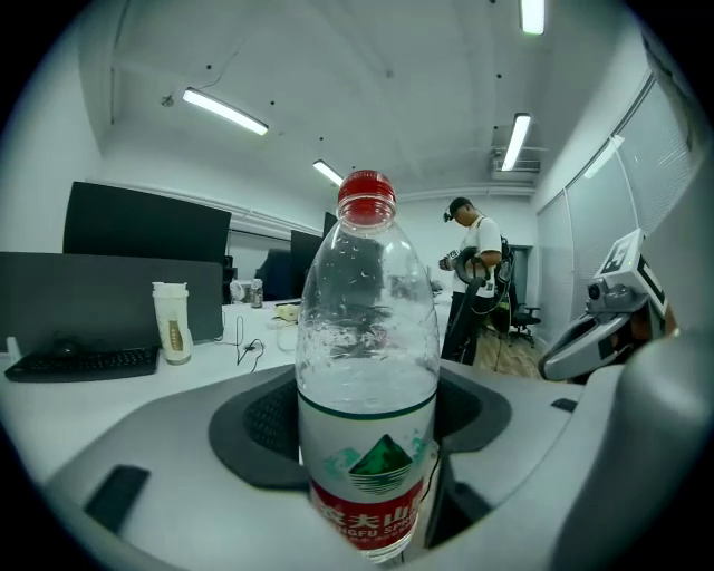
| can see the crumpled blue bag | N |
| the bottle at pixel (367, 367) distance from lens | 6.1 cm |
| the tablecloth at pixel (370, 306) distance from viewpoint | no tablecloth in this image |
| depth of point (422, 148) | 247.9 cm |
